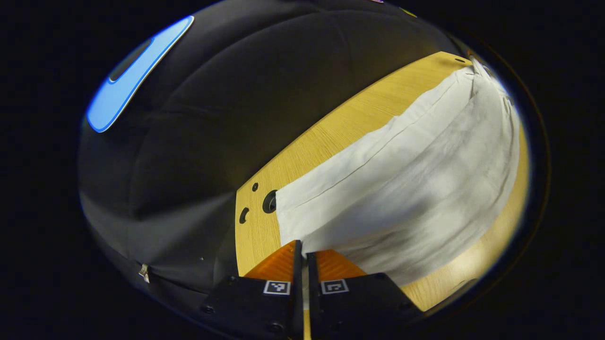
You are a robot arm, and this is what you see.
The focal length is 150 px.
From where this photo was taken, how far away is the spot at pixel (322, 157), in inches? 9.6
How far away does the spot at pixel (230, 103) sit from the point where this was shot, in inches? 7.6
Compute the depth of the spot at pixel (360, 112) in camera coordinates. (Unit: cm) 24.5
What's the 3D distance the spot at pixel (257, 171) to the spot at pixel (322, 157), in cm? 18.4
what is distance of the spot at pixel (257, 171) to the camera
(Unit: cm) 36.0
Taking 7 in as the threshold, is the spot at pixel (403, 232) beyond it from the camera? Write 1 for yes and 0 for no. 0
